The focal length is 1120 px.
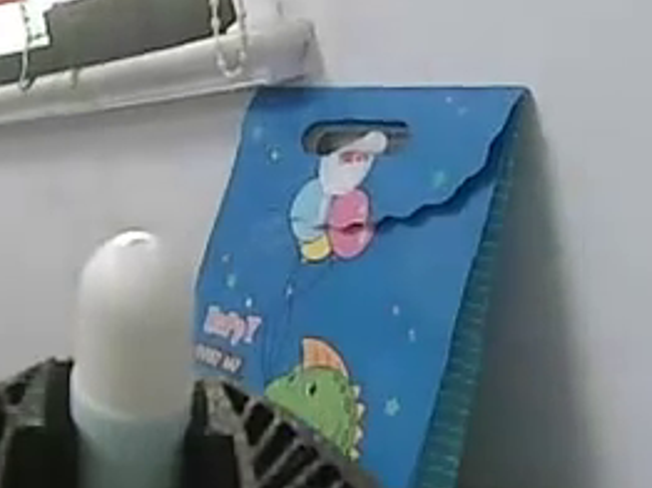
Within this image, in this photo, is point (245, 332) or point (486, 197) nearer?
point (486, 197)

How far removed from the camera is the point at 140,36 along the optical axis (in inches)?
29.90

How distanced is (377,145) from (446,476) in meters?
0.170

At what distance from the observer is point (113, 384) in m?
0.117

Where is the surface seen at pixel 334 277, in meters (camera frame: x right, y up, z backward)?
(0.004, -0.017, -0.576)

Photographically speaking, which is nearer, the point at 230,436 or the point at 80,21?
the point at 230,436

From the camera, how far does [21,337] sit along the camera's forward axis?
102.3 cm

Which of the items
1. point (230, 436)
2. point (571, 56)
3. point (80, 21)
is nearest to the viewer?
point (230, 436)

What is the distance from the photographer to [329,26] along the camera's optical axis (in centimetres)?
62.1

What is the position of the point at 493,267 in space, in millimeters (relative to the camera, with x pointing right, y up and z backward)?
(77, -11, -529)

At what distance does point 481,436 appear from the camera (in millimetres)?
621

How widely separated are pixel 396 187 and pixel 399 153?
0.019 m

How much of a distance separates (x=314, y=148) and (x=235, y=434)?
50.4cm

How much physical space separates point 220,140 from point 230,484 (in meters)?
0.619

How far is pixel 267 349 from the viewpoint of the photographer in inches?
23.37

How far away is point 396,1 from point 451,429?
21.9 cm

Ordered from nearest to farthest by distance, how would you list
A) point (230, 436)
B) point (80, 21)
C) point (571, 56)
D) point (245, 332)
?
point (230, 436)
point (571, 56)
point (245, 332)
point (80, 21)

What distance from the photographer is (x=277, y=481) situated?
11.1 cm

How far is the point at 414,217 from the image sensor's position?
0.550m

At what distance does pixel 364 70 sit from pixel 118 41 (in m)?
0.237

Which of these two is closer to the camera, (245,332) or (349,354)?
(349,354)

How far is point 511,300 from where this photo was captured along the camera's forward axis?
0.579 metres

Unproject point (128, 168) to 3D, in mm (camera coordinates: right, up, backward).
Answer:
(-145, 56, -813)
